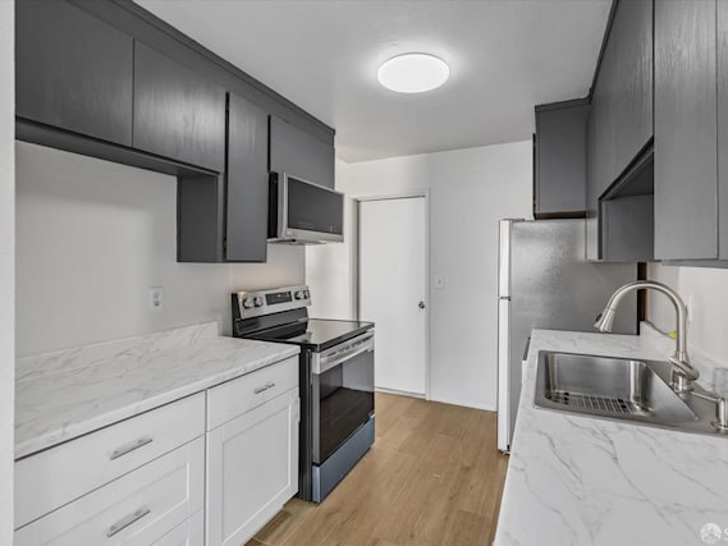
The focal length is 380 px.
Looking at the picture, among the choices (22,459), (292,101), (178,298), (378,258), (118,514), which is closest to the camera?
(22,459)

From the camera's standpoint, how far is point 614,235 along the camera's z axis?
66.3 inches

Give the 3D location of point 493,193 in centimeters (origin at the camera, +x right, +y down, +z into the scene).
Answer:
(110, -67, 319)

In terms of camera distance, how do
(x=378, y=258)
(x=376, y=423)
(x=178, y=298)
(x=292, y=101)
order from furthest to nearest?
(x=378, y=258), (x=376, y=423), (x=292, y=101), (x=178, y=298)

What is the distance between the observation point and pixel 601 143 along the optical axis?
5.30 ft

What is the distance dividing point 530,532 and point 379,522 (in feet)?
5.07

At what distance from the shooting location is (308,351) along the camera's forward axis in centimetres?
200

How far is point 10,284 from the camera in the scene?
864mm

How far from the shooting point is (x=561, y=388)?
1.66 m

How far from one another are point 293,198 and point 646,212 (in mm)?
1801

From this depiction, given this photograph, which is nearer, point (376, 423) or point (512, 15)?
point (512, 15)

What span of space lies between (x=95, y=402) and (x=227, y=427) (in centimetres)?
49

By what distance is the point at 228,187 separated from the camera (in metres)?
1.98

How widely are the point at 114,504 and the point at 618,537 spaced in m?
1.32

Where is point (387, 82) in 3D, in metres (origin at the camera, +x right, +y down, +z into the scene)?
(0.13, -1.01, 2.01)

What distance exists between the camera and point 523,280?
2447mm

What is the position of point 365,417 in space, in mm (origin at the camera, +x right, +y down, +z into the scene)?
(13, 953, 2507)

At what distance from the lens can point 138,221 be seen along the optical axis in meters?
1.87

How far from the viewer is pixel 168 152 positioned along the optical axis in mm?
1666

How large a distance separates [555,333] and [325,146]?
1999mm

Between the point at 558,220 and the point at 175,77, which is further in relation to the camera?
the point at 558,220

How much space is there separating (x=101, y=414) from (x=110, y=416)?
0.08 feet

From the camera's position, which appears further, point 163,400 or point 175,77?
point 175,77
